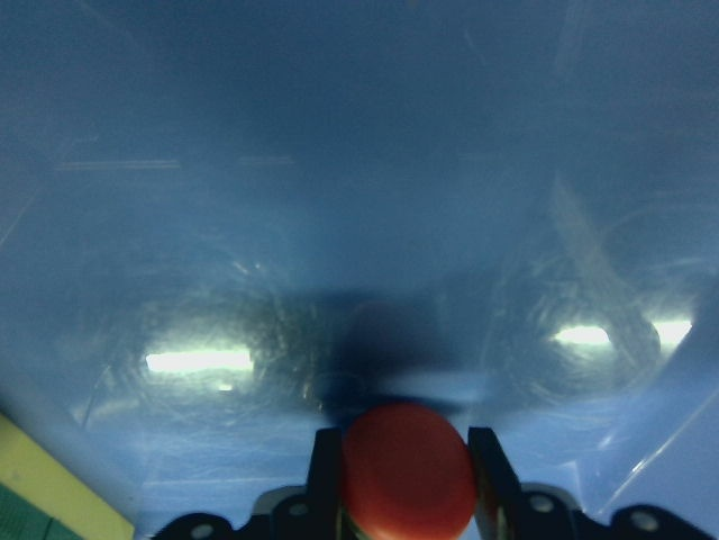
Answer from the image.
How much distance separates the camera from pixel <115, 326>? 4.7in from the camera.
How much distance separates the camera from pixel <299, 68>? 3.1in from the camera.
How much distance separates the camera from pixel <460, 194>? 3.9in from the camera.
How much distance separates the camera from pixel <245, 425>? 6.1in from the camera.
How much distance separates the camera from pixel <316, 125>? 3.4in from the camera.
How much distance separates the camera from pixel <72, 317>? 4.6in from the camera.
